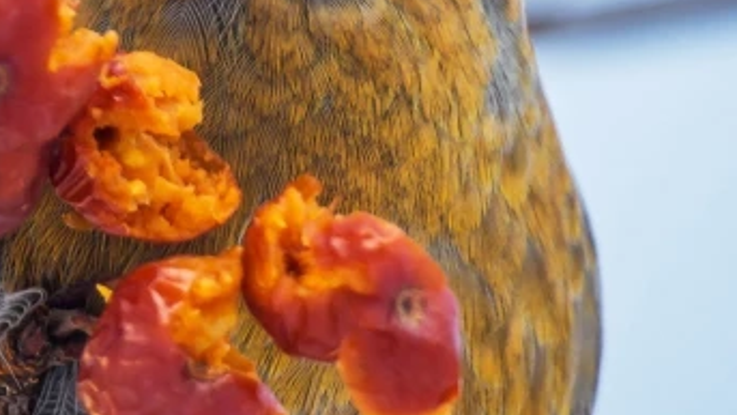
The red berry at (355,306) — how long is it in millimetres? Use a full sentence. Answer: Tip to tip, the red berry at (355,306) measures about 22 mm.
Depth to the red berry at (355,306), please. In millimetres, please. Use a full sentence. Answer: The camera is separated from the red berry at (355,306) by 240 mm.
